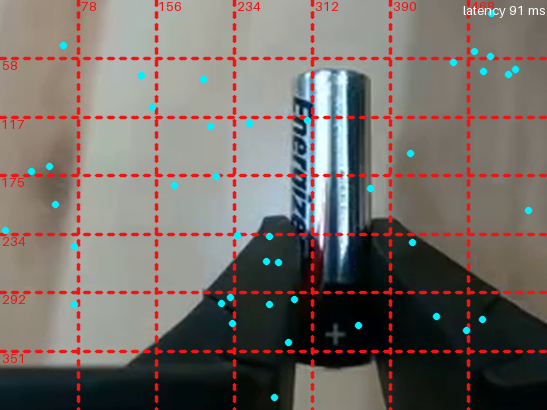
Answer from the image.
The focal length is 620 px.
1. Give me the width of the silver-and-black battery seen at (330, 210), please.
13 millimeters.
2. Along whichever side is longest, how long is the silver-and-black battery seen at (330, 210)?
47 millimeters.
